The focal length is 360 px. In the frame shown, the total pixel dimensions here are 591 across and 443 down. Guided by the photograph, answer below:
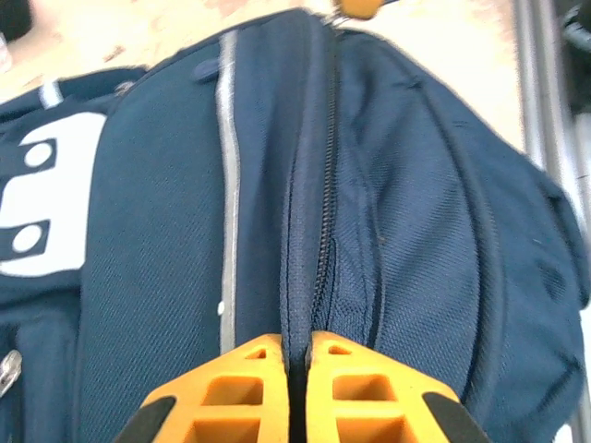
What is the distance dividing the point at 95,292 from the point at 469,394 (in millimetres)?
160

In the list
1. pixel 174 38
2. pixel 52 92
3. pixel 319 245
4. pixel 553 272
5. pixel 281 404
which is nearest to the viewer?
pixel 281 404

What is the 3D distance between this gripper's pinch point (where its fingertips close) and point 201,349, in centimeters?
5.7

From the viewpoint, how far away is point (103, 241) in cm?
17.7

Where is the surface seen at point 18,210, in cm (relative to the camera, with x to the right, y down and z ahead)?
(-16.9, -0.5, 22.0)

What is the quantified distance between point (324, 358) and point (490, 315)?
8.6 centimetres

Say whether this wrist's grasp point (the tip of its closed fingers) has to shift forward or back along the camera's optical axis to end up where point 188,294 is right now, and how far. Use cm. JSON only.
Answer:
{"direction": "forward", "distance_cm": 5.7}

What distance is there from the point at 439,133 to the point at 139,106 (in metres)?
0.17

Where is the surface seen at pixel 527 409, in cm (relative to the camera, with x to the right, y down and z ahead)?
(10.6, 8.5, 16.0)

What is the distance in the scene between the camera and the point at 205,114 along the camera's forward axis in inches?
7.53

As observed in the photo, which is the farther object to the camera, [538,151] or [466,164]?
[538,151]

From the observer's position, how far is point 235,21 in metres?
0.42

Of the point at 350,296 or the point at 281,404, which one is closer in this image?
the point at 281,404

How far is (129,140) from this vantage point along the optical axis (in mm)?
202

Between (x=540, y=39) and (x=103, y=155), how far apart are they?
41.8 centimetres

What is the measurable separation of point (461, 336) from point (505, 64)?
0.33 metres

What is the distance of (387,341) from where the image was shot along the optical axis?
123mm

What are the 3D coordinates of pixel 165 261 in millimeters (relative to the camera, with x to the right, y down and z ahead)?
(-57, 19, 162)

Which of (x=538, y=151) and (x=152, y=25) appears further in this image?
(x=152, y=25)

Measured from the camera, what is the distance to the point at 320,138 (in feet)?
0.38

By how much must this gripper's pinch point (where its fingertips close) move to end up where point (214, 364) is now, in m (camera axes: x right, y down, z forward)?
(-0.017, -0.004, -0.018)

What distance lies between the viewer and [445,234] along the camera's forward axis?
0.472 ft

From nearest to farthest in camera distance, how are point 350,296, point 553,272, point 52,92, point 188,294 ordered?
point 350,296
point 188,294
point 553,272
point 52,92

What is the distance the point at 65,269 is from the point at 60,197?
49 mm

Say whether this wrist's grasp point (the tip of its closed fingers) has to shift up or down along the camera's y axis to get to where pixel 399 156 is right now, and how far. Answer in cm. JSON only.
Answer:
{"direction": "up", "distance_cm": 6.3}

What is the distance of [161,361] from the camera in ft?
0.46

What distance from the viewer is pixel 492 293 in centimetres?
13.3
